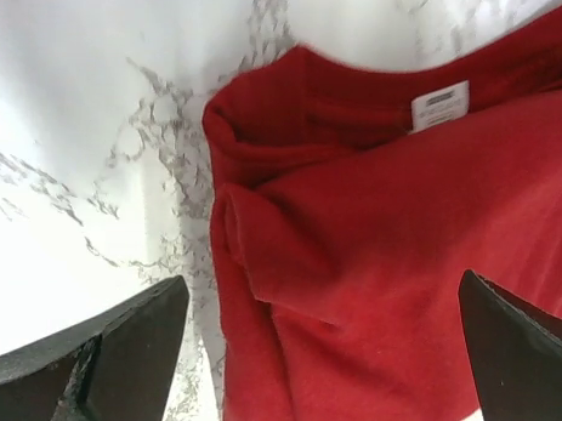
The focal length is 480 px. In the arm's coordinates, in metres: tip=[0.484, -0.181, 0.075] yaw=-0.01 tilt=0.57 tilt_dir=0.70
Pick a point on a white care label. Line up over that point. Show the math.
White care label: at (442, 106)
Going straight down, the gripper lands at: (318, 280)
Gap right in the image ~ 0.081 m
Gap up in the image ~ 0.034 m
Image right, in the arm's axes = (cos(yaw), sin(yaw)) = (cos(-0.01), sin(-0.01)) = (1.000, -0.010)
Image up, in the arm's axes = (-sin(yaw), cos(yaw)) = (0.010, 1.000)
Move = gap right * image right + gap up * image up = 0.081 * (1.000, -0.010) + 0.034 * (0.010, 1.000) = (0.081, 0.033) m
New position = tip + move = (0.484, -0.181) + (0.081, 0.033) = (0.565, -0.148) m
Length of the move = sqrt(0.081**2 + 0.033**2) = 0.087 m
Lined up before the move (within 0.02 m)? 0.087 >= 0.02, so no
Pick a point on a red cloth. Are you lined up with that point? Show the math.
Red cloth: at (350, 221)
Going straight down, the gripper lands at: (318, 280)
Gap right in the image ~ 0.017 m
Gap up in the image ~ 0.012 m
Image right, in the arm's axes = (cos(yaw), sin(yaw)) = (cos(-0.01), sin(-0.01)) = (1.000, -0.010)
Image up, in the arm's axes = (-sin(yaw), cos(yaw)) = (0.010, 1.000)
Move = gap right * image right + gap up * image up = 0.017 * (1.000, -0.010) + 0.012 * (0.010, 1.000) = (0.017, 0.012) m
New position = tip + move = (0.484, -0.181) + (0.017, 0.012) = (0.501, -0.169) m
Length of the move = sqrt(0.017**2 + 0.012**2) = 0.021 m
Lined up (within 0.02 m)? 0.021 >= 0.02, so no
